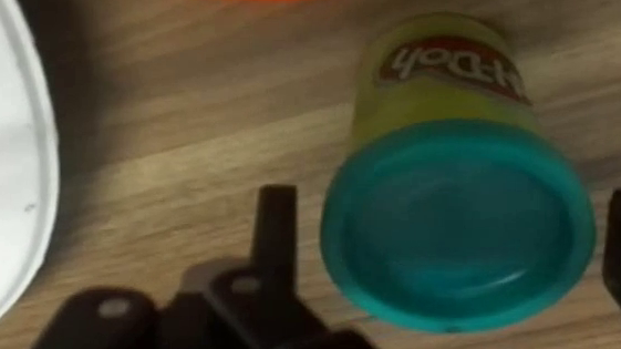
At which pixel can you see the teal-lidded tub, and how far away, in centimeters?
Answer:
<457, 236>, 15 centimeters
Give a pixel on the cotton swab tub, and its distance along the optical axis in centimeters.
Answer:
Not visible
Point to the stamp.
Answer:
Not in view
